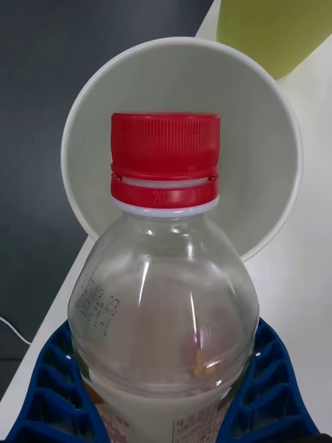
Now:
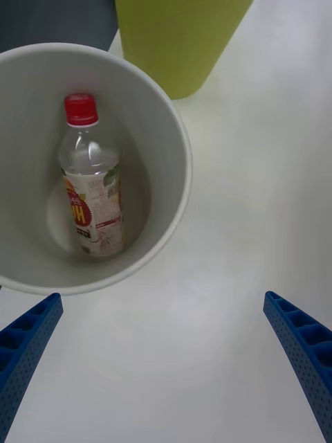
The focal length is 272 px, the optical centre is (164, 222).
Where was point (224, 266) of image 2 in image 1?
[286, 255]
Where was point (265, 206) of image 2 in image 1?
out of view
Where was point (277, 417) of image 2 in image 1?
[316, 403]
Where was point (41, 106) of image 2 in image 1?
[150, 86]
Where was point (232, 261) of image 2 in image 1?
[295, 252]
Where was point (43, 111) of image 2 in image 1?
[150, 91]
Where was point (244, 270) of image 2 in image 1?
[306, 262]
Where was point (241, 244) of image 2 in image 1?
[307, 237]
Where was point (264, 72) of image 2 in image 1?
out of view
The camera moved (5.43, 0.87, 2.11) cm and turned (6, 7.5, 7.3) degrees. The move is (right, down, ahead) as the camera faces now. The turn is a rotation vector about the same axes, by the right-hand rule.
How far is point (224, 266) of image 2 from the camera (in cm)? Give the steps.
In image 1: (286, 255)
Lens distortion: small
Without the rotation = (286, 255) rotated by (-6, -7.5, -7.3) degrees = (252, 269)
Disparity in x = 252 - 224 = 28 px
Pixels from centre = 252 - 164 = 88 px
Depth = (focal length * move right - pixels from centre * move ahead) / disparity = (272 * 5.43 - 88 * 2.11) / 28 = (1476.96 - 185.68) / 28 = 1291.28 / 28 = 46.1 cm
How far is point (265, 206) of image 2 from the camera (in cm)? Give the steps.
In image 1: out of view, so can't triangulate
Depth by eye ~ 48.1 cm
